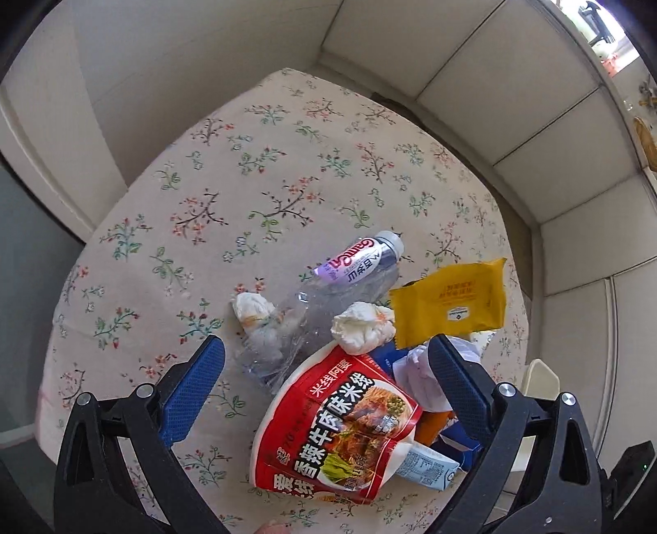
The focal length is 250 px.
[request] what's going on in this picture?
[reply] a gripper with two blue-padded fingers is over a floral-patterned surface with a pile of litter on it, including a plastic bottle, crumpled tissues and food packaging.
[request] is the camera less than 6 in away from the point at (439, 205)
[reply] Nope.
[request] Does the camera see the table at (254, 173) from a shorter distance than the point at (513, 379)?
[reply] Yep.
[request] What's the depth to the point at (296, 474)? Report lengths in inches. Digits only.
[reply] 4.8
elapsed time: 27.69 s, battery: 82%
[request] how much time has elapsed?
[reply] 27.69 s have elapsed.
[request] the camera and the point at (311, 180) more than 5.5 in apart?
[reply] Yep.
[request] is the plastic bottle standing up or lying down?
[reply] the bottle is lying down.
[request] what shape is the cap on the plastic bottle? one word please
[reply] round
